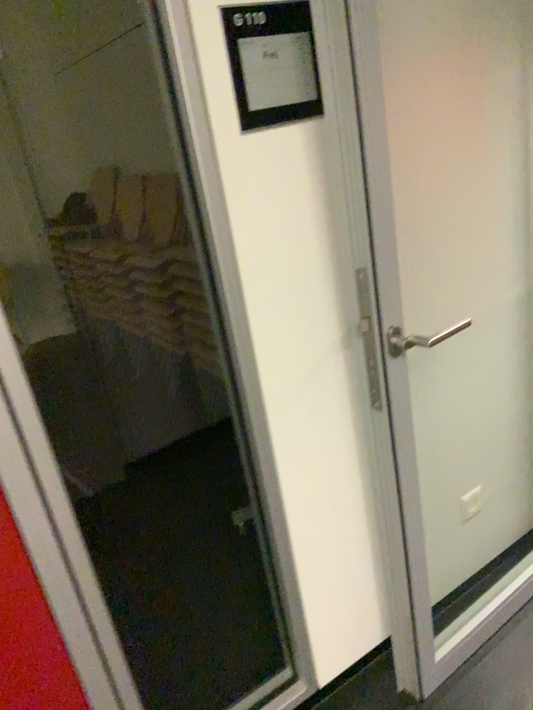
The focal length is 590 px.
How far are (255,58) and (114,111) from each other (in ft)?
5.45

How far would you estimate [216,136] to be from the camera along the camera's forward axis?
1.11 metres

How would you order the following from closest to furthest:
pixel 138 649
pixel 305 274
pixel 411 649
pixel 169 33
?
pixel 169 33
pixel 305 274
pixel 411 649
pixel 138 649

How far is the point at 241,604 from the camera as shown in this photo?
6.66 ft

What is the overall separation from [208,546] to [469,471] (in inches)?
42.6

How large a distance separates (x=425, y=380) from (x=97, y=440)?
2.08m

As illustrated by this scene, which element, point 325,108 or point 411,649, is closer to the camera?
point 325,108

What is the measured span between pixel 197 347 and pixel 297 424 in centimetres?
187

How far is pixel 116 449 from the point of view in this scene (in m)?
3.06

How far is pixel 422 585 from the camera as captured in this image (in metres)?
1.59

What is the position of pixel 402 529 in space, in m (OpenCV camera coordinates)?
(0.34, 0.45, 1.47)

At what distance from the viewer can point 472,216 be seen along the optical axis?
61.0 inches

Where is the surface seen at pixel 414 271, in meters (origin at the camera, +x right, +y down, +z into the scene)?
(0.37, -0.19, 1.48)

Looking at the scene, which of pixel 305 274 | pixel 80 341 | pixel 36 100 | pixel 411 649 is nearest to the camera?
pixel 305 274

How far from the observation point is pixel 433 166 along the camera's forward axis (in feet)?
4.70

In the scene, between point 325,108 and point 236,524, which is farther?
point 236,524

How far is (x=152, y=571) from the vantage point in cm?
224

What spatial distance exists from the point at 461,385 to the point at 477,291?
270 mm

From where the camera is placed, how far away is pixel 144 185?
2691 millimetres

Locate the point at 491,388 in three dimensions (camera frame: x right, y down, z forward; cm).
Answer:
(68, 12, 177)

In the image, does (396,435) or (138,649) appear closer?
(396,435)

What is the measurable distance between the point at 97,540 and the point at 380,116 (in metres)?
2.04

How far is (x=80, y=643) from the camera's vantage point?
1174 mm
